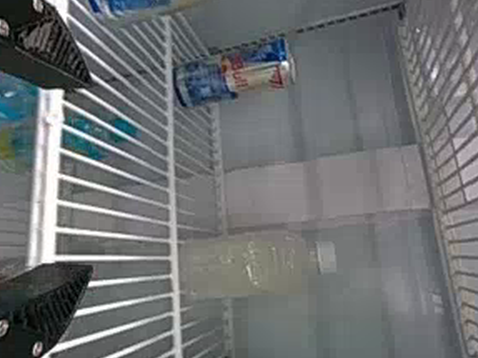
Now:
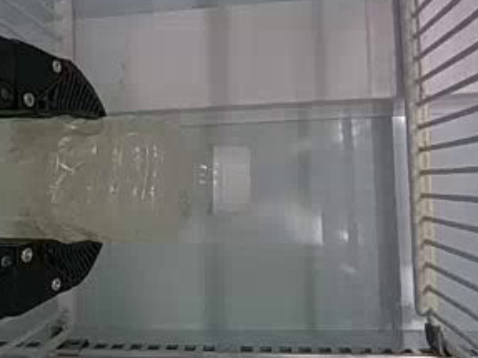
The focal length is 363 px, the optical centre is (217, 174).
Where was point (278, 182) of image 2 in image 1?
[359, 265]
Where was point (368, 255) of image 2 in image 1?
[428, 313]
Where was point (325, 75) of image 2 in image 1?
[381, 196]
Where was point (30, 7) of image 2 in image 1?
[202, 169]
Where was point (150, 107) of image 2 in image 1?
[273, 221]
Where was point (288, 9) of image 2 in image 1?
[353, 158]
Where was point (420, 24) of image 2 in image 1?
[437, 163]
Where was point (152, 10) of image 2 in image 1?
[269, 163]
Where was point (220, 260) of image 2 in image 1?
[325, 317]
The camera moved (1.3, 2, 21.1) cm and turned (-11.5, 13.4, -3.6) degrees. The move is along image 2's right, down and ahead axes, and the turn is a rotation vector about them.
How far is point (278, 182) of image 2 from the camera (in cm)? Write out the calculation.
Same point in image 1: (359, 265)
Lens distortion: small
Corrected for the turn = (359, 265) rotated by (11.5, -13.4, 3.6) degrees = (262, 192)
Parallax in x = 262 − 278 = -16 px
Pixels from centre = 262 − 217 = 45 px
Depth = (focal length × move right − pixels from centre × move ahead) / parallax = (363 × 1.3 − 45 × 21.1) / (-16) = (471.9 − 949.5) / (-16) = -477.6 / (-16) = 29.9 cm
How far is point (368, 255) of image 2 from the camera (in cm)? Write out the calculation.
Same point in image 1: (428, 313)
Lens distortion: small
Corrected for the turn = (428, 313) rotated by (11.5, -13.4, 3.6) degrees = (313, 234)
Parallax in x = 313 − 368 = -55 px
Pixels from centre = 313 − 217 = 96 px
Depth = (focal length × move right − pixels from centre × move ahead) / parallax = (363 × 1.3 − 96 × 21.1) / (-55) = (471.9 − 2025.6) / (-55) = -1553.7 / (-55) = 28.2 cm
